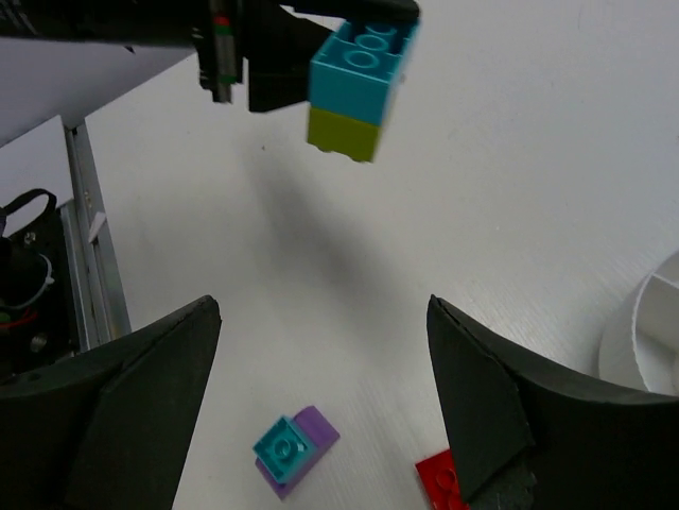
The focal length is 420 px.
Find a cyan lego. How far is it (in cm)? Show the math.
Location: (357, 68)
Opposite edges: (319, 50), (399, 76)
Size in the image = sqrt((399 - 319)**2 + (76 - 50)**2) = 84 px
Real size ~ 3.2 cm
Distance from the camera = focal length * real size / size in the image = 420 * 3.2 / 84 = 16.0 cm
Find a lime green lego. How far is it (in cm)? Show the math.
Location: (350, 137)
Opposite edges: (308, 125), (377, 146)
Size in the image = sqrt((377 - 308)**2 + (146 - 125)**2) = 72 px
Real size ~ 3.0 cm
Distance from the camera = focal length * real size / size in the image = 420 * 3.0 / 72 = 17.5 cm
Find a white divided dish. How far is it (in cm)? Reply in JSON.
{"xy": [634, 353], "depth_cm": 21.3}
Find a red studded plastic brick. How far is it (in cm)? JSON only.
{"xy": [437, 475], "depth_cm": 27.4}
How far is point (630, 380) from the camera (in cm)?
22.1
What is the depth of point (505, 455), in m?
0.080
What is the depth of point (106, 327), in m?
0.428
